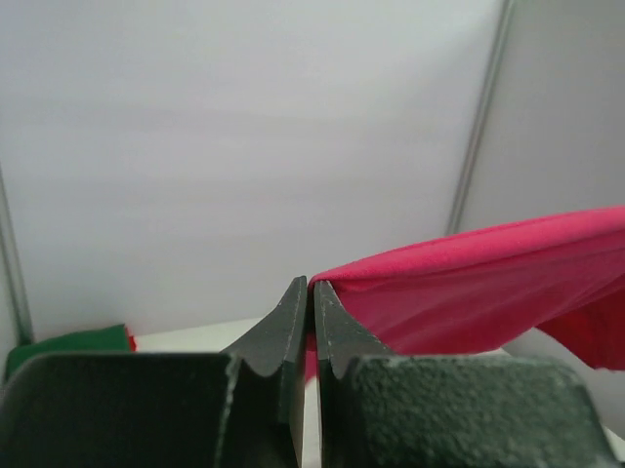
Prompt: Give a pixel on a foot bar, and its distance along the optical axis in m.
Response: I don't see the foot bar anywhere in the frame.

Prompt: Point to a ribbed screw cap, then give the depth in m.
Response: This image doesn't seem to have a ribbed screw cap in it.

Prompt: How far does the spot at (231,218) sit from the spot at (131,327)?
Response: 0.372 m.

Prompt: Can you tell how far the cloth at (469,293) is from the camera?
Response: 0.166 m.

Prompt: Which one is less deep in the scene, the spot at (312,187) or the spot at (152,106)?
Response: The spot at (152,106).

